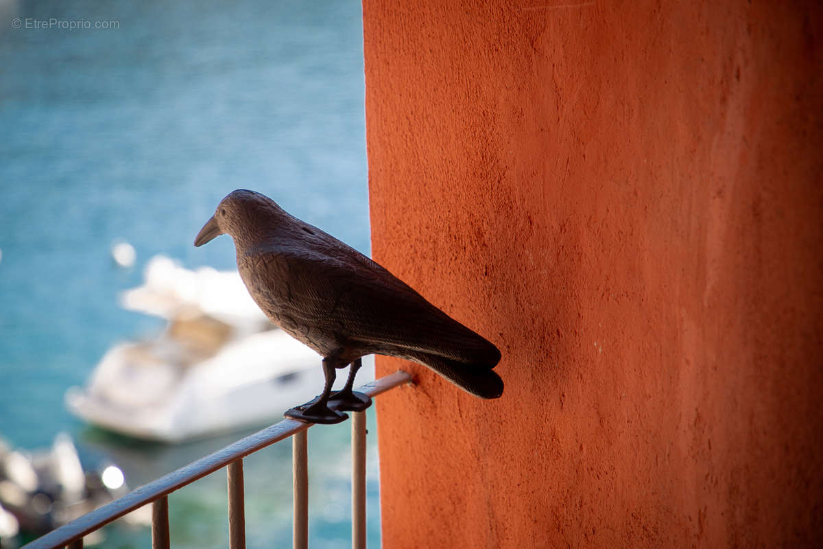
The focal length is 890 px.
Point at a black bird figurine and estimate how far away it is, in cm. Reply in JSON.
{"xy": [342, 305], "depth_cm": 90.8}
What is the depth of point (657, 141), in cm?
85.8
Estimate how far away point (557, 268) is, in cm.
97.5
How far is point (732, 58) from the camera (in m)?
0.784
